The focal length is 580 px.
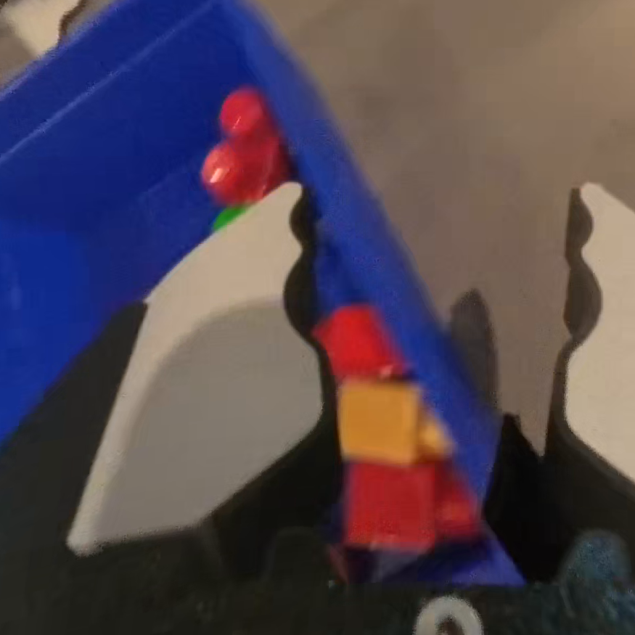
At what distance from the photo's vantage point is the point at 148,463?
7.7cm

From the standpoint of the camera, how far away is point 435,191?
294mm

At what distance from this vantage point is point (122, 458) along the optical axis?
78 mm

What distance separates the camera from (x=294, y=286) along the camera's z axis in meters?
0.099

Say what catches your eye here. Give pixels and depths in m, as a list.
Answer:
- blue bin (62, 210): 0.384 m

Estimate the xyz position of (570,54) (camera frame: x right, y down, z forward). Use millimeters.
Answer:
(129, -136, 264)

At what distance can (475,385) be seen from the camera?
0.893 feet

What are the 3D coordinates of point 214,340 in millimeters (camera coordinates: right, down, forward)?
(-13, 2, 91)

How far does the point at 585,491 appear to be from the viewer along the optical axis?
0.070 m

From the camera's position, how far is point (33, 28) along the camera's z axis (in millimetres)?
464

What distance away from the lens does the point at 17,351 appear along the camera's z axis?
34.2 cm
